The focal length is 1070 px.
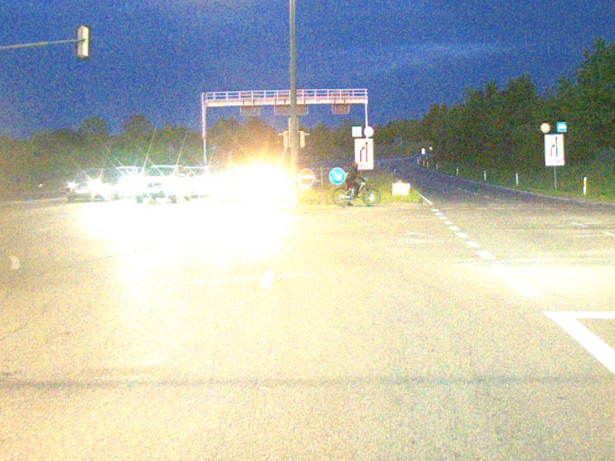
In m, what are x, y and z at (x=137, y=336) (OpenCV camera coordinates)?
(-1.58, 0.94, 10.36)

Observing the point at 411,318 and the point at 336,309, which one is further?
the point at 336,309

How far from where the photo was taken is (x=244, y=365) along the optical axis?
870 cm

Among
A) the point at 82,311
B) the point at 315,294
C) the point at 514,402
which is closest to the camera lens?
the point at 514,402

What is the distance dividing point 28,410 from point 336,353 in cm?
283

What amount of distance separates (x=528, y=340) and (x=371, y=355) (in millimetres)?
1663

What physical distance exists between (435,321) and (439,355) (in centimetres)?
210

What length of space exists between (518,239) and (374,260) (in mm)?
6356

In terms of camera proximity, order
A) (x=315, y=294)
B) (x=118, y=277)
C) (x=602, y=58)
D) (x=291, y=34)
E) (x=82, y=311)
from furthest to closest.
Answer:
1. (x=602, y=58)
2. (x=291, y=34)
3. (x=118, y=277)
4. (x=315, y=294)
5. (x=82, y=311)

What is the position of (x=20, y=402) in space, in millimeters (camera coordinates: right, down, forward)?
(-1896, 1087, 7458)

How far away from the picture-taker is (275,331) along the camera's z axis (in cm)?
1051

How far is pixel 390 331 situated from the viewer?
34.0ft

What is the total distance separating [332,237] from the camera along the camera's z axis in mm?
25690

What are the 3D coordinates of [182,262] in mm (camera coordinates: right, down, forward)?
(-2130, 511, 18786)

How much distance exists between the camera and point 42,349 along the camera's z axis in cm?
964

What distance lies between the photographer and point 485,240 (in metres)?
24.2

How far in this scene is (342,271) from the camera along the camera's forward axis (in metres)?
17.0

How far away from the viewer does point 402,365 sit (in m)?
8.64

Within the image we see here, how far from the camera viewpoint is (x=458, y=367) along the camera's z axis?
8599 mm

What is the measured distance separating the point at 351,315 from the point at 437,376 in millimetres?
3614

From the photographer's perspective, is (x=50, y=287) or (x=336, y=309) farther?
(x=50, y=287)

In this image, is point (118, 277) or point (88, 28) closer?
point (118, 277)

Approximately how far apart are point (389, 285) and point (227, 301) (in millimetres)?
2789
